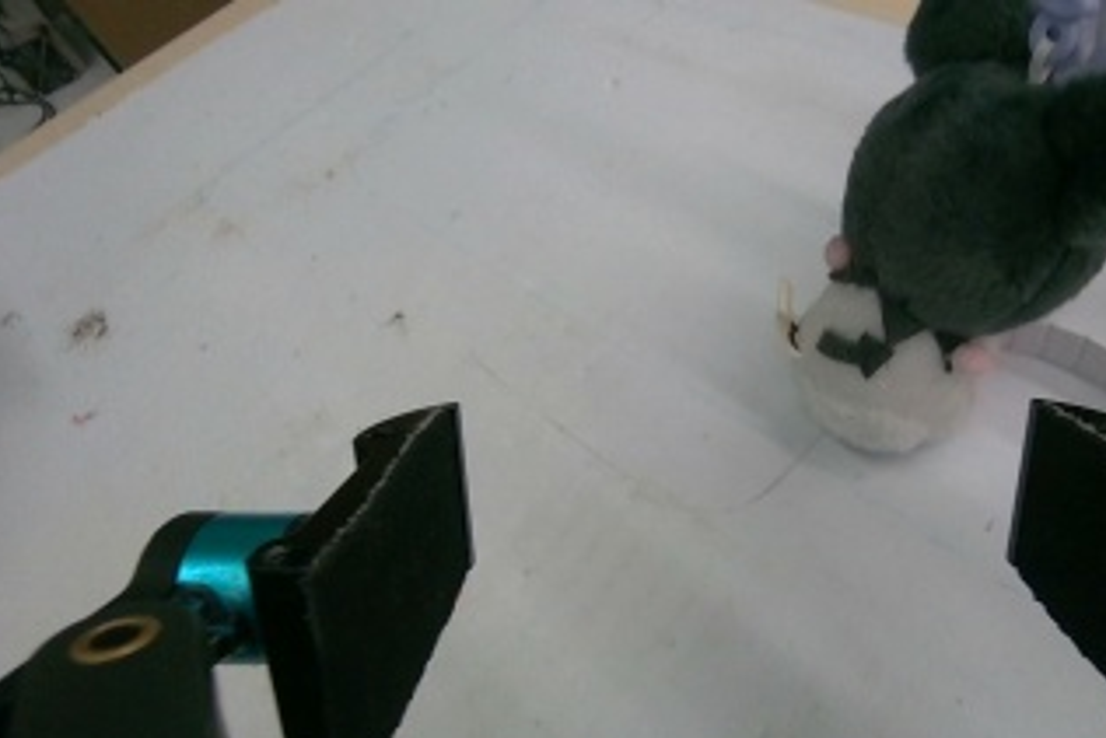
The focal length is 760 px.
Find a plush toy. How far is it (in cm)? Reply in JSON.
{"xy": [1065, 103], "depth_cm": 15.0}
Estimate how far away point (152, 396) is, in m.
0.304
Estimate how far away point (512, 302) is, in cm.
29.1
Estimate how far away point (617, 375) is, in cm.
26.2
